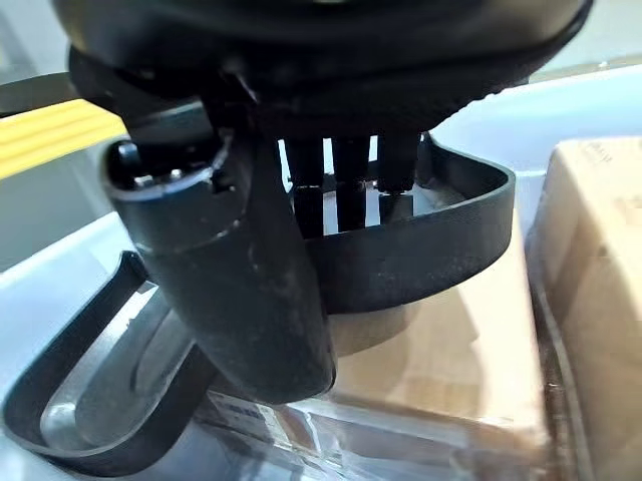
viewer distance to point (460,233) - 9 centimetres
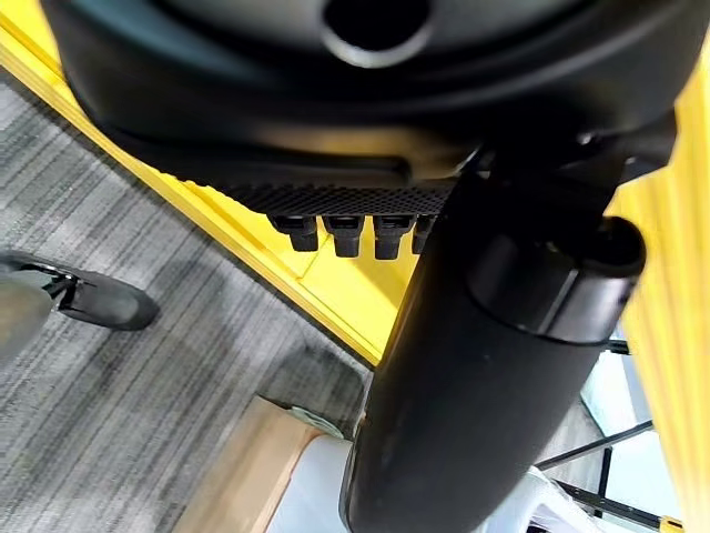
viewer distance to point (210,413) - 57 centimetres
